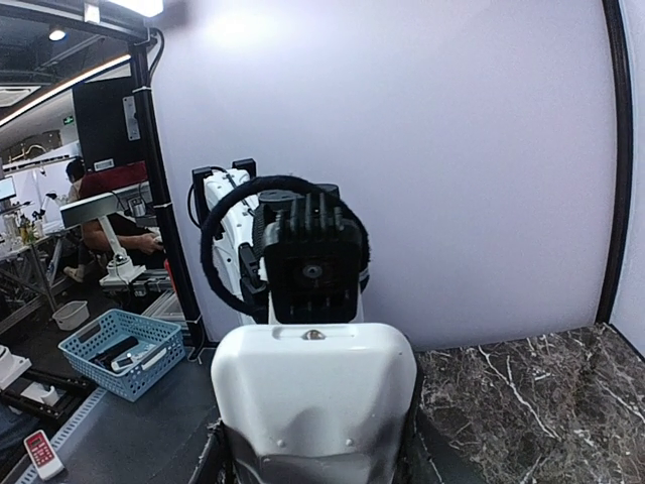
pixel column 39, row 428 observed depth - 50.8 centimetres
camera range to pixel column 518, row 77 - 52.7 centimetres
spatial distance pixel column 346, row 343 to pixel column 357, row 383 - 1.0 centimetres
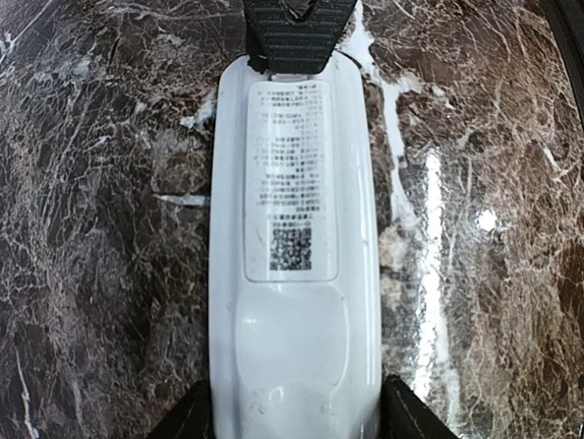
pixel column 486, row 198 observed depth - 10.9 centimetres
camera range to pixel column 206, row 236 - 11.1 centimetres
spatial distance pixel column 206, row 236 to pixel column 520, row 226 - 11.4 centimetres
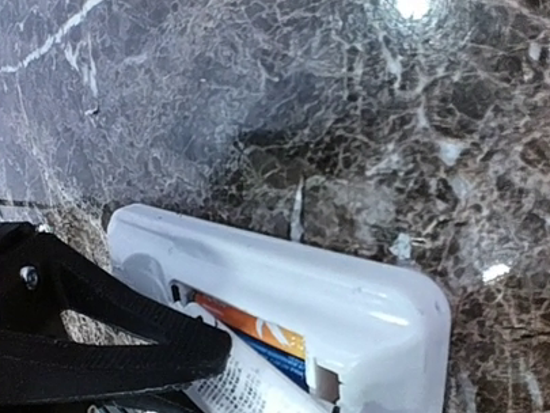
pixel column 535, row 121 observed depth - 7.3 centimetres
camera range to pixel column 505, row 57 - 7.4 centimetres
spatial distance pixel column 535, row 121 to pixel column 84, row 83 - 18.8 centimetres
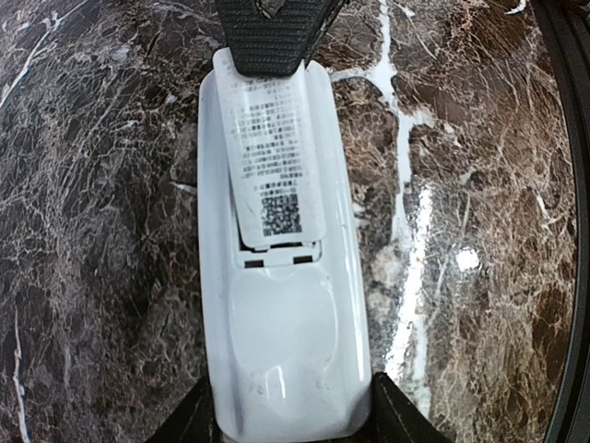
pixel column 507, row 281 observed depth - 10.3 centimetres
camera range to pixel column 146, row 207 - 11.3 centimetres
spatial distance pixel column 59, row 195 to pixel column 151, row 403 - 9.6 centimetres
